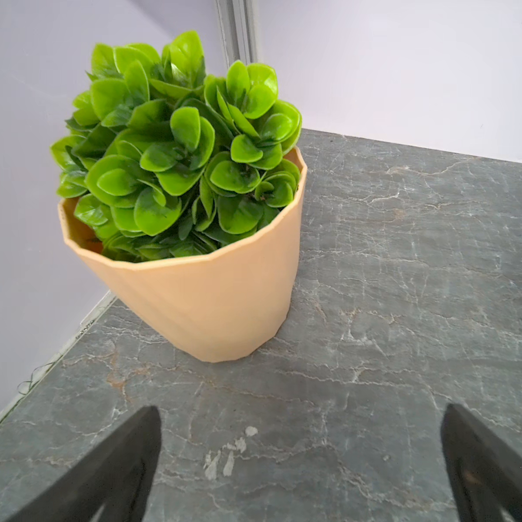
<question>What's the fingertip-to-target distance if the target is the peach pot at (197, 289) (centimeters)? Just the number.</question>
<answer>7.3</answer>
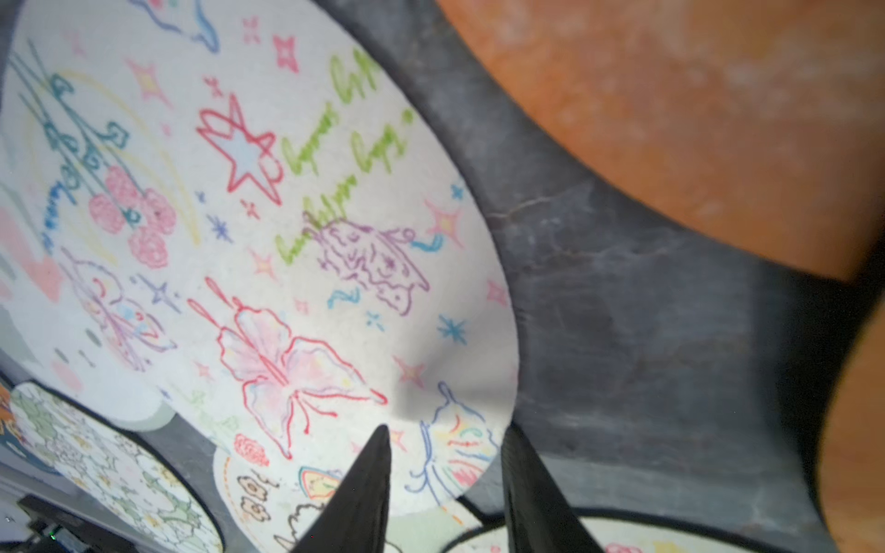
<question>What's the fingertip-to-target distance if the target is the butterfly coaster at (287, 239) (centimeters)? Just the number.</question>
<answer>7.4</answer>
